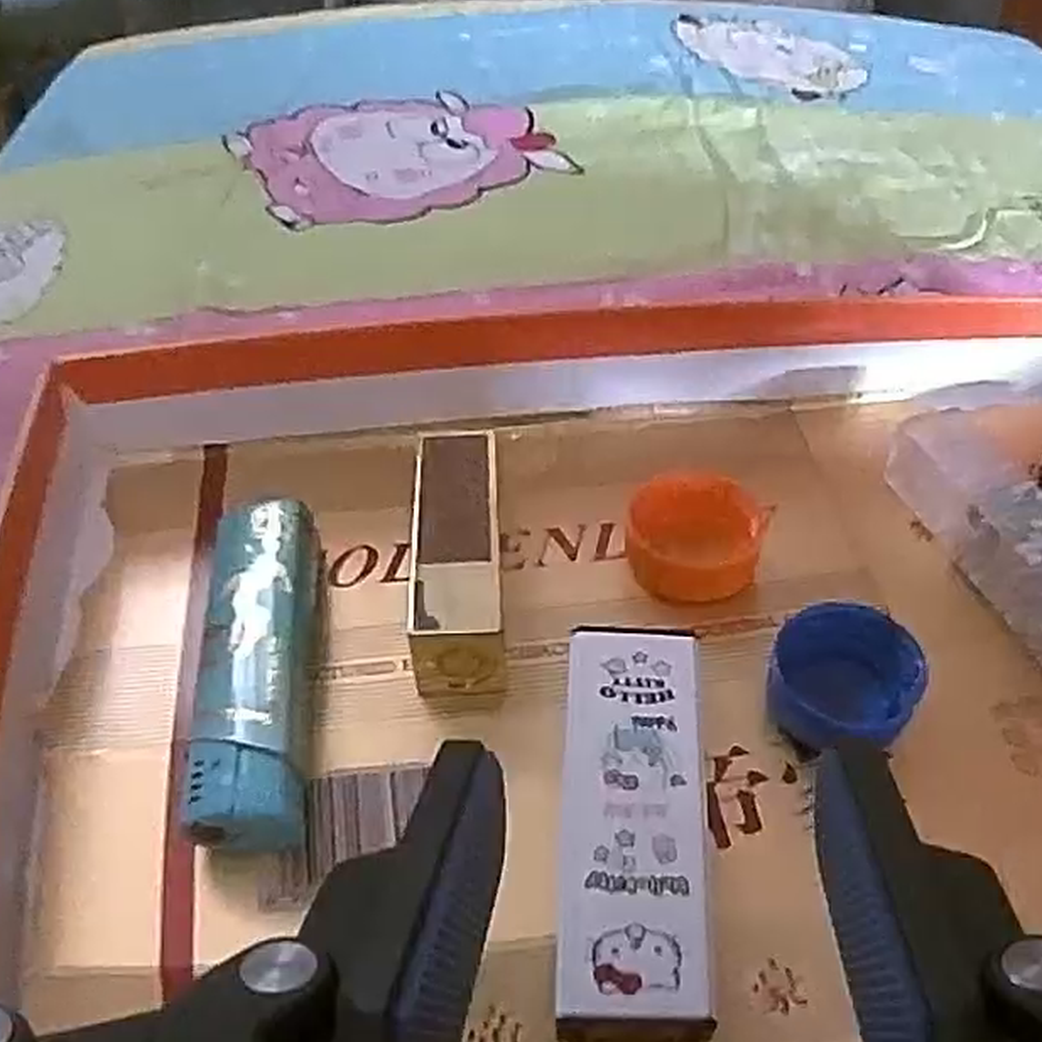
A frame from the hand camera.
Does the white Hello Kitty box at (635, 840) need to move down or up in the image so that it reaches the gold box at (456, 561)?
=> Up
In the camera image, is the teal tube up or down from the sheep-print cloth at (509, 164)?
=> Down
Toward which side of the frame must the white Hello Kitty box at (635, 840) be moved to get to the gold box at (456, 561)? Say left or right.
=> Left
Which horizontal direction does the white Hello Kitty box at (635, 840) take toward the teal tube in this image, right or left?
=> Left
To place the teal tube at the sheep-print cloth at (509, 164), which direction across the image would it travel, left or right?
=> Right
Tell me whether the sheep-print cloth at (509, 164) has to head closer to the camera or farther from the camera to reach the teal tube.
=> Closer
